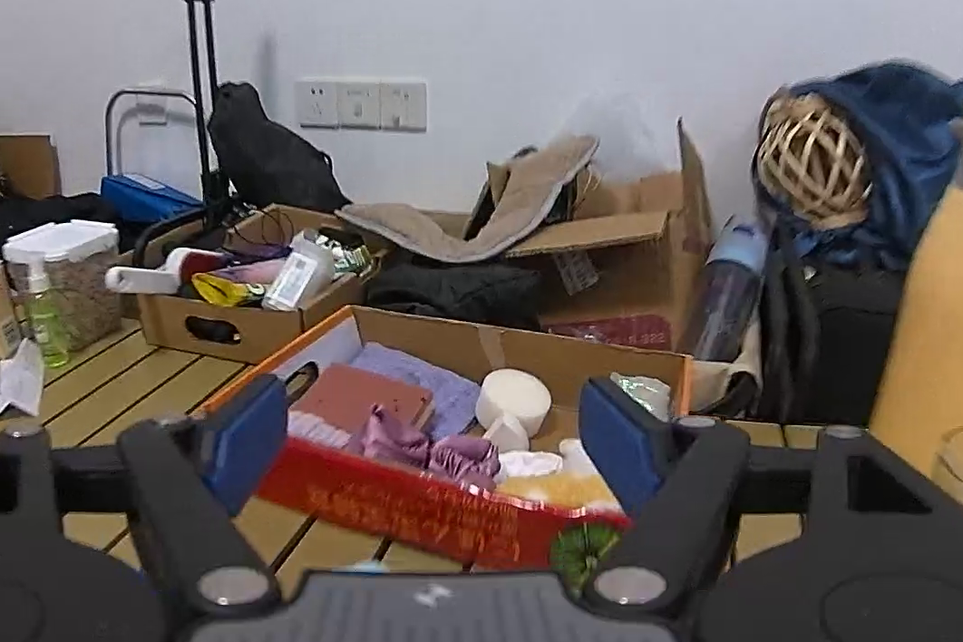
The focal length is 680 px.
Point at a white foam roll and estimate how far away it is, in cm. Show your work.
Location: (511, 391)
Opposite edges: (480, 395), (549, 409)
Apparent span = sqrt((549 - 480)**2 + (409 - 395)**2) = 70 px
Physical span ~ 5.8 cm
Depth = focal length * physical span / apparent span = 680 * 5.8 / 70 = 56.3 cm
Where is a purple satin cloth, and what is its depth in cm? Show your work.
Location: (466, 461)
Opposite edges: (362, 427), (498, 471)
Apparent span = sqrt((498 - 362)**2 + (471 - 427)**2) = 143 px
Physical span ~ 9.5 cm
Depth = focal length * physical span / apparent span = 680 * 9.5 / 143 = 45.2 cm
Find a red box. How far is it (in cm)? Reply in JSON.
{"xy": [491, 530], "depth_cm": 38.1}
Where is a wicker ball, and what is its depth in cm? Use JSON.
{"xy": [808, 158], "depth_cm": 84.3}
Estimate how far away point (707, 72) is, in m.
1.005
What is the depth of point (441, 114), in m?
1.168
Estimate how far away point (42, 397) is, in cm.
58.0
